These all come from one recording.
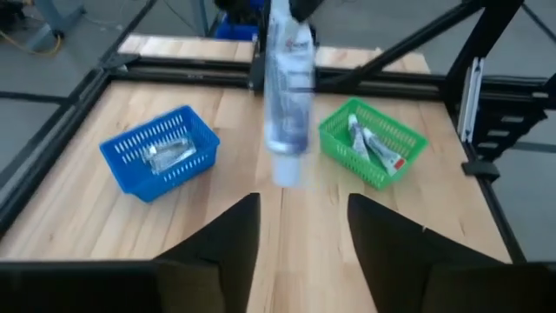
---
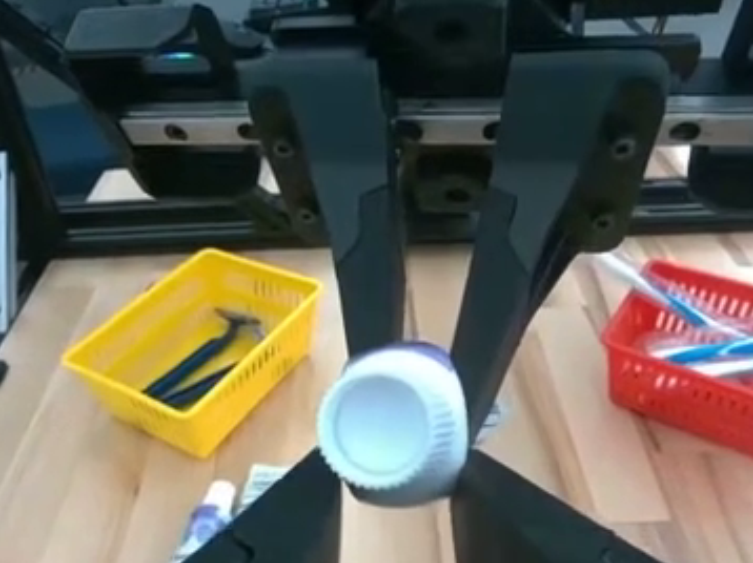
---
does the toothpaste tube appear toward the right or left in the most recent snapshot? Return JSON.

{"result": "left"}

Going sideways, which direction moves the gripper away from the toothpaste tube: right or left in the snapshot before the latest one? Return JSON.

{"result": "left"}

